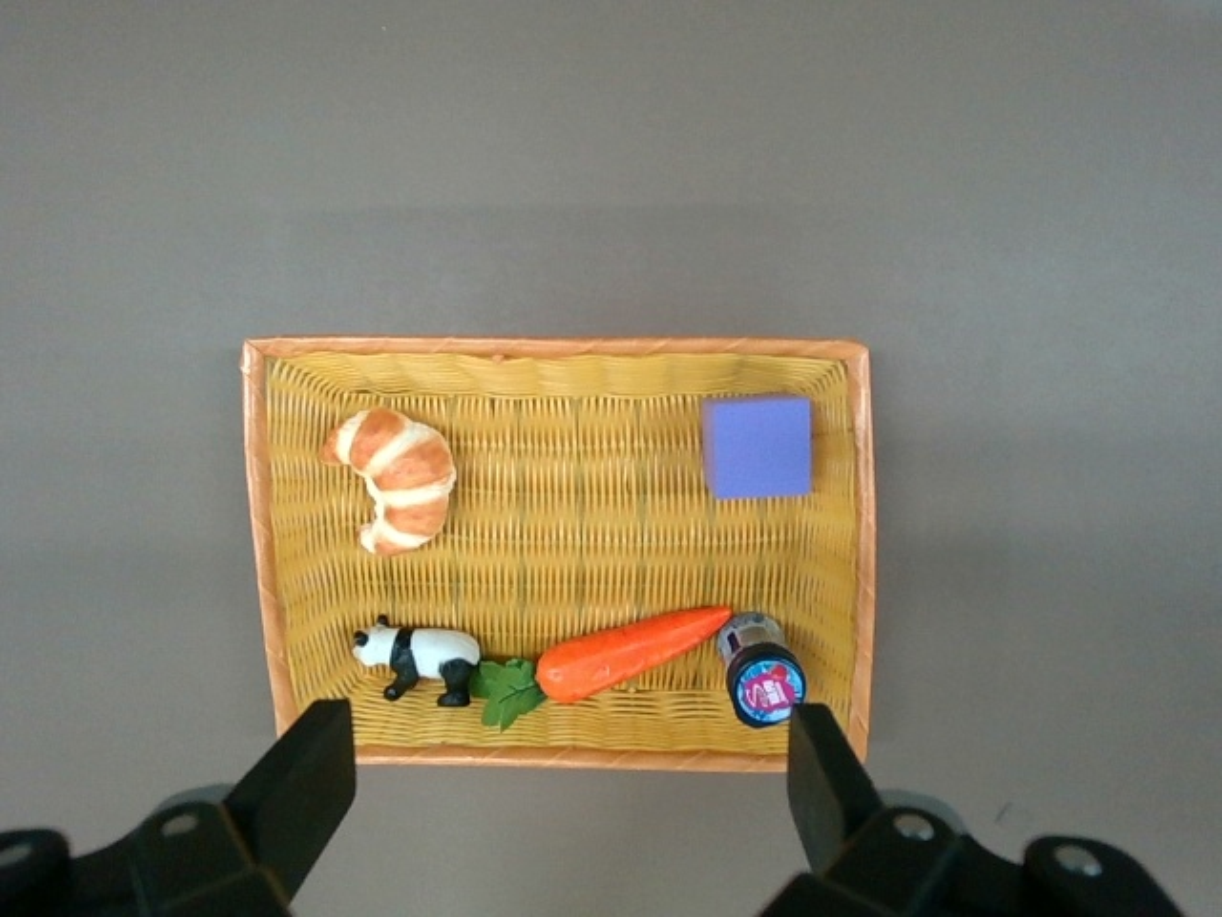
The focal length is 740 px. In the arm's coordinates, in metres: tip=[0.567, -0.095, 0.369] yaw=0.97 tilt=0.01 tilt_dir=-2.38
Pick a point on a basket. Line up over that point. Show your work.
Basket: at (587, 526)
Going straight down, the gripper lands at: (611, 510)
Gap right in the image: about -0.017 m
Gap up in the image: about -0.012 m
Image right, in the arm's axes = (cos(yaw), sin(yaw)) = (cos(0.97), sin(0.97)) = (0.565, 0.825)
Image up, in the arm's axes = (-sin(yaw), cos(yaw)) = (-0.825, 0.565)
Move = gap right * image right + gap up * image up = -0.017 * (0.565, 0.825) + (-0.012) * (-0.825, 0.565) = (0.000, -0.021) m
Goal = tip + move = (0.567, -0.095) + (0.000, -0.021) = (0.567, -0.116) m
Length of the move = sqrt(0.000^2 + (-0.021)^2) = 0.021 m
Lined up to begin with (within 0.02 m)? 0.021 >= 0.02, so no
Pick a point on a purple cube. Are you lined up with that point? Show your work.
Purple cube: at (757, 438)
Going straight down, the gripper lands at: (611, 510)
Gap right in the image: about 0.093 m
Gap up in the image: about 0.052 m
Image right, in the arm's axes = (cos(yaw), sin(yaw)) = (cos(0.97), sin(0.97)) = (0.565, 0.825)
Image up, in the arm's axes = (-sin(yaw), cos(yaw)) = (-0.825, 0.565)
Move = gap right * image right + gap up * image up = 0.093 * (0.565, 0.825) + 0.052 * (-0.825, 0.565) = (0.010, 0.106) m
Goal = tip + move = (0.567, -0.095) + (0.010, 0.106) = (0.577, 0.011) m
Length of the move = sqrt(0.010^2 + 0.106^2) = 0.106 m
Lined up (within 0.02 m)? 0.106 >= 0.02, so no
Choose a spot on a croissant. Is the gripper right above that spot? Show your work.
Croissant: at (401, 457)
Going straight down, the gripper lands at: (611, 510)
Gap right in the image: about -0.134 m
Gap up in the image: about 0.044 m
Image right, in the arm's axes = (cos(yaw), sin(yaw)) = (cos(0.97), sin(0.97)) = (0.565, 0.825)
Image up, in the arm's axes = (-sin(yaw), cos(yaw)) = (-0.825, 0.565)
Move = gap right * image right + gap up * image up = -0.134 * (0.565, 0.825) + 0.044 * (-0.825, 0.565) = (-0.112, -0.086) m
Goal = tip + move = (0.567, -0.095) + (-0.112, -0.086) = (0.455, -0.181) m
Length of the move = sqrt((-0.112)^2 + (-0.086)^2) = 0.141 m
Lined up (within 0.02 m)? 0.141 >= 0.02, so no
